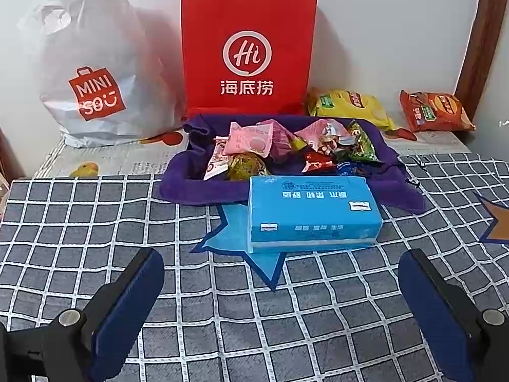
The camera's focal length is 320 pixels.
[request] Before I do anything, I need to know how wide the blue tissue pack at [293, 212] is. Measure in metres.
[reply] 0.093 metres.
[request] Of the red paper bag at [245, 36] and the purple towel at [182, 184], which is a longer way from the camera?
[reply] The red paper bag.
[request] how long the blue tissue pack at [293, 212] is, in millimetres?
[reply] 154 millimetres.
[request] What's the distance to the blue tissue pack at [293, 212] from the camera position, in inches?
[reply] 14.0 inches.
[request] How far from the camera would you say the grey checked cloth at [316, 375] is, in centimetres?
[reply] 25.1 centimetres.
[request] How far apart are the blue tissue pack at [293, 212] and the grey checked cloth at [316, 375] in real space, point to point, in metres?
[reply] 0.180 metres.
